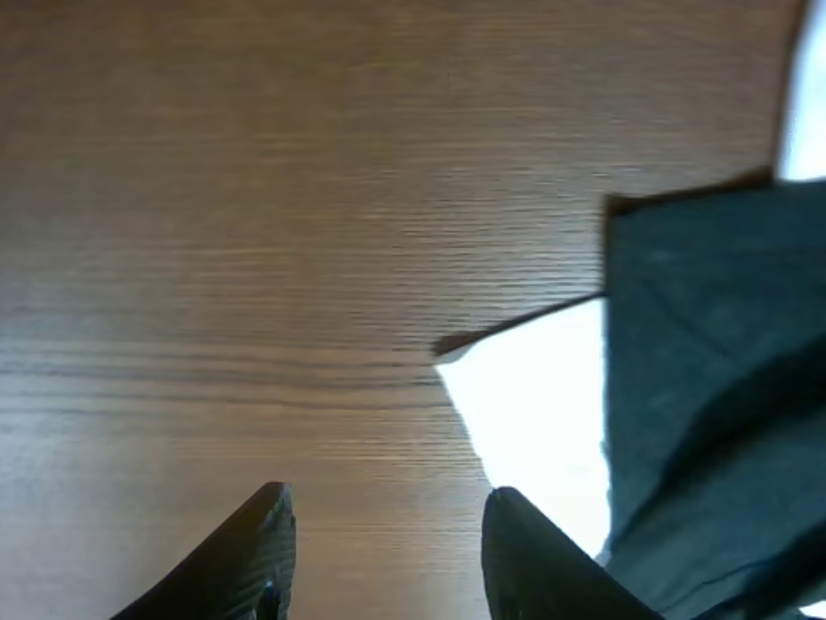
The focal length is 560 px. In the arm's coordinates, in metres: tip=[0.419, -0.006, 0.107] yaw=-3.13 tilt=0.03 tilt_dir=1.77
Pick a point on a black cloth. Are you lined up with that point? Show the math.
Black cloth: pixel (776, 283)
Going straight down, the gripper lands at: (387, 262)
Error right in the picture ~ 0.135 m
Error up in the picture ~ -0.004 m
Picture right, in the arm's axes = (cos(yaw), sin(yaw)) = (cos(-3.13), sin(-3.13)) = (-1.000, -0.012)
Picture up, in the arm's axes = (-sin(yaw), cos(yaw)) = (0.012, -1.000)
Move = error right * picture right + error up * picture up = 0.135 * (-1.000, -0.012) + (-0.004) * (0.012, -1.000) = (-0.135, 0.002) m
New position = tip + move = (0.419, -0.006) + (-0.135, 0.002) = (0.284, -0.004) m
Distance to move = sqrt((-0.135)**2 + 0.002**2) = 0.135 m
Lined up (within 0.02 m)? 0.135 >= 0.02, so no
